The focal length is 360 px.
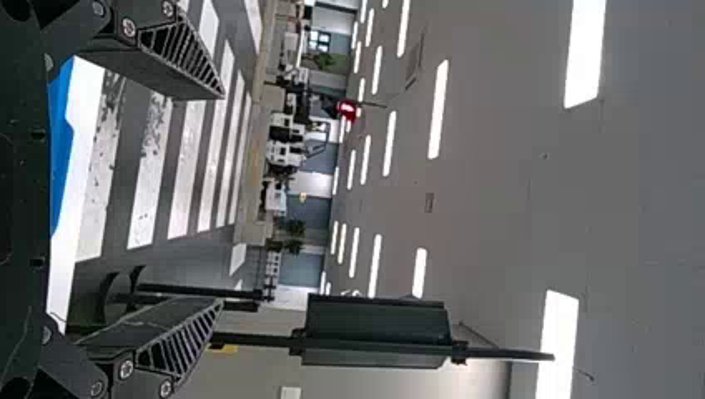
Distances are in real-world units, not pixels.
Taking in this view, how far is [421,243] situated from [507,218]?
70.71 inches

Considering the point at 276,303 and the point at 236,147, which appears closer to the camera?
the point at 236,147

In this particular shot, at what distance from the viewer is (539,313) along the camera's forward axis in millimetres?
2345

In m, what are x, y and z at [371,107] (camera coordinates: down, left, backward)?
(-2.009, -0.404, -7.994)

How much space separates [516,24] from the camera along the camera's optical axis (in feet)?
10.088

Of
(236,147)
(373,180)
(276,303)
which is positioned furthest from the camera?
(276,303)

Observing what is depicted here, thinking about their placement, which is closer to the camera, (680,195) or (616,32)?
(680,195)

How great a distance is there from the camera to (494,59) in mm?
3372

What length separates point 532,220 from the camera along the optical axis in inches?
99.76

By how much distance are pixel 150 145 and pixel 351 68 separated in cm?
800.6

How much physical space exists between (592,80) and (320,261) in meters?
8.476

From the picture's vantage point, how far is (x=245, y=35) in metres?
4.998

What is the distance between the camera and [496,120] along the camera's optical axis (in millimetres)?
3185

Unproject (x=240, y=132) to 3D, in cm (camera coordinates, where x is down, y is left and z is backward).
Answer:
(-99.5, 171.6, -545.6)

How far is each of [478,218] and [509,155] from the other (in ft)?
2.156

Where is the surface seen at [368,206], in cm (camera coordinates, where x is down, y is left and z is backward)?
(19.4, -30.7, -743.1)

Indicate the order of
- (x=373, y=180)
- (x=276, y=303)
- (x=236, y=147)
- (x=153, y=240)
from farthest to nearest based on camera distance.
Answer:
(x=276, y=303)
(x=373, y=180)
(x=236, y=147)
(x=153, y=240)

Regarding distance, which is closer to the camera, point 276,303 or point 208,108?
point 208,108

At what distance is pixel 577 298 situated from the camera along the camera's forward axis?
2.051 metres

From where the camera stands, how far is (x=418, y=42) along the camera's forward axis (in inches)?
226.75

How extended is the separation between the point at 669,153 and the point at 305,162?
8869 mm

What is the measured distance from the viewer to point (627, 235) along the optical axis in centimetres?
180.0

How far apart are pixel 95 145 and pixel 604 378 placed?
280.3cm
